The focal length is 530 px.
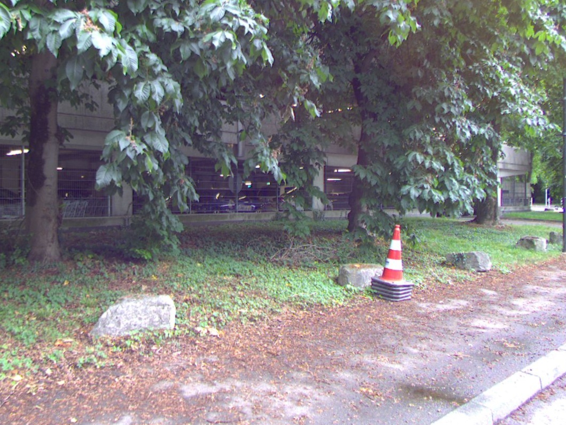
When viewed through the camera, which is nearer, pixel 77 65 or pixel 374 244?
pixel 77 65

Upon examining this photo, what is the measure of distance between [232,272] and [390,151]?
11.2 ft

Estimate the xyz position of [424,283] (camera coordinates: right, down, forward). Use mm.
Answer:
(2033, 1002, 8389)

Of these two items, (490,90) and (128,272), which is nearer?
(128,272)

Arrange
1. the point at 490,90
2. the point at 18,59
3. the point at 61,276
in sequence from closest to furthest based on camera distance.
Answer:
the point at 18,59 → the point at 61,276 → the point at 490,90

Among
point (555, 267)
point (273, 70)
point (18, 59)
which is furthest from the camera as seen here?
point (555, 267)

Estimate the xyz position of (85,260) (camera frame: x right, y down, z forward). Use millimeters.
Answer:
(-2722, 646, 7017)

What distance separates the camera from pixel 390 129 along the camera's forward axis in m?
9.30

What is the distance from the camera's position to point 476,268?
1022cm

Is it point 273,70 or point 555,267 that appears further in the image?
point 555,267

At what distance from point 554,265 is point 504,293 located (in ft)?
13.3

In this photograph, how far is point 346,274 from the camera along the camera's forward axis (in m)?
7.75

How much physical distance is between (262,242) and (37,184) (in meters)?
4.96

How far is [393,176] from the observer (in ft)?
30.6

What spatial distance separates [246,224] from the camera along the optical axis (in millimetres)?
14364

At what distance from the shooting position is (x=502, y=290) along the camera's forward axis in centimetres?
843

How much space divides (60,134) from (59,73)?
155 inches

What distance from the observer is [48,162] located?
6.59 metres

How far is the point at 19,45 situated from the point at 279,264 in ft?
20.3

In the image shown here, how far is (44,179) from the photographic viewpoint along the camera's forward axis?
21.7ft

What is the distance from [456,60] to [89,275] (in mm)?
7628

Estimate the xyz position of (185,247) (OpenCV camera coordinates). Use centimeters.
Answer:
(-179, 62, 950)

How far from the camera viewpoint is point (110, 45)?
118 inches
